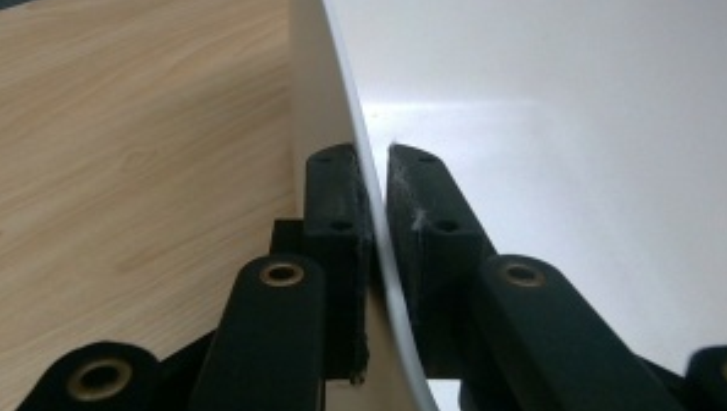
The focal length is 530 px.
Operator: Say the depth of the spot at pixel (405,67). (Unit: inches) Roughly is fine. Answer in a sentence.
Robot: The camera sees the spot at pixel (405,67) at a depth of 12 in.
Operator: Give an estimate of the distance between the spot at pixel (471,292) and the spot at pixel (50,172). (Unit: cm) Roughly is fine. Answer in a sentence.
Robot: Taking depth into account, the spot at pixel (471,292) and the spot at pixel (50,172) are 26 cm apart.
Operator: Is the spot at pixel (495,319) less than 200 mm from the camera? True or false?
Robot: true
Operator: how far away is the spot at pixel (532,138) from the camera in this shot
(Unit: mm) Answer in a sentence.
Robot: The depth of the spot at pixel (532,138) is 302 mm.
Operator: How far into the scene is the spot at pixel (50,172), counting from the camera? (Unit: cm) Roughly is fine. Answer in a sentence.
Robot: The depth of the spot at pixel (50,172) is 26 cm.
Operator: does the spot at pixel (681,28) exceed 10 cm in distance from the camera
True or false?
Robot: true
